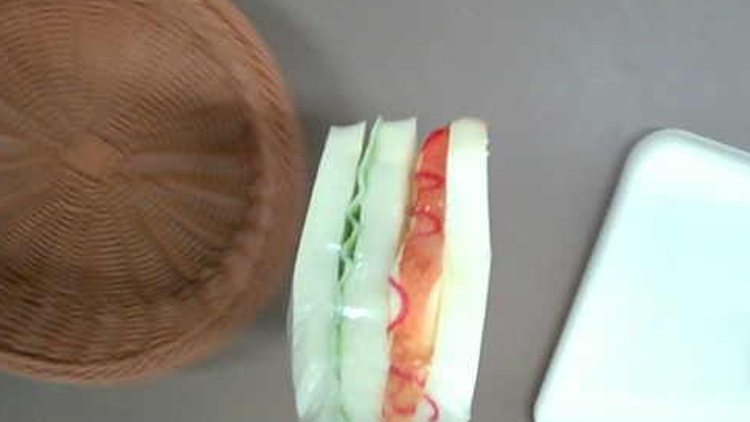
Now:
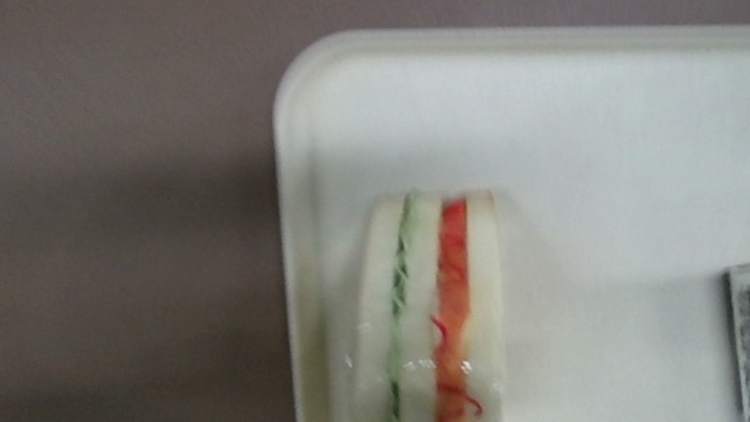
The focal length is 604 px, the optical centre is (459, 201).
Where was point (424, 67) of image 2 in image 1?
[703, 153]
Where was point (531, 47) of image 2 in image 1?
out of view
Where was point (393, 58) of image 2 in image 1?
[690, 144]
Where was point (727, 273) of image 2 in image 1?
out of view
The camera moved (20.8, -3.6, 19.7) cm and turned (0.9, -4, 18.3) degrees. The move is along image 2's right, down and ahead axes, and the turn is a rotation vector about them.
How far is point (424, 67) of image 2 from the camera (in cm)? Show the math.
Same point in image 1: (703, 153)
Lens distortion: small
With the camera's turn undone = (703, 153) rotated by (-0.9, 4, -18.3) degrees = (725, 78)
Disparity in x = 725 - 424 = 301 px
Pixels from centre = 725 - 459 = 266 px
Depth = (focal length * move right - pixels from centre * move ahead) / disparity = (604 * 20.8 - 266 * 19.7) / 301 = (12563.2 - 5240.2) / 301 = 7323 / 301 = 24.3 cm
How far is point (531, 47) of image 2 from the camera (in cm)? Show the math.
Same point in image 1: out of view, so can't triangulate
Depth by eye ≈ 24.2 cm
